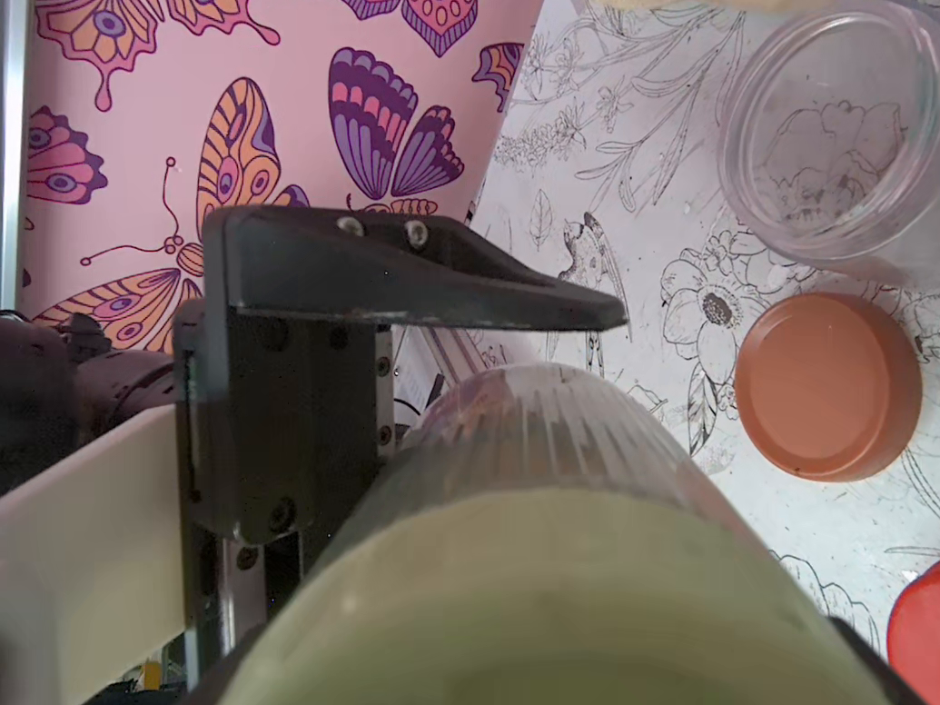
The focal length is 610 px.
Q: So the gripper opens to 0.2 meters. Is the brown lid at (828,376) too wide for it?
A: no
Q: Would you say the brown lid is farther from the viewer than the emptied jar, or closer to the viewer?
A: farther
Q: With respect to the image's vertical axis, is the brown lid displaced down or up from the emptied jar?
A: down
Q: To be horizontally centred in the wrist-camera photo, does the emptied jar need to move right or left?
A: left
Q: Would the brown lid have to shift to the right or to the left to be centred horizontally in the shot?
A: left
